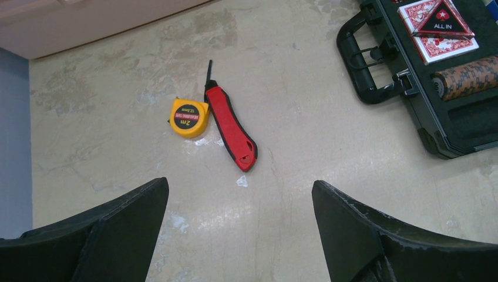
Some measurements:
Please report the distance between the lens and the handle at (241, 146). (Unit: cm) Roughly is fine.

about 36cm

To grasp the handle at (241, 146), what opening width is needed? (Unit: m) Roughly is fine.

about 0.03m

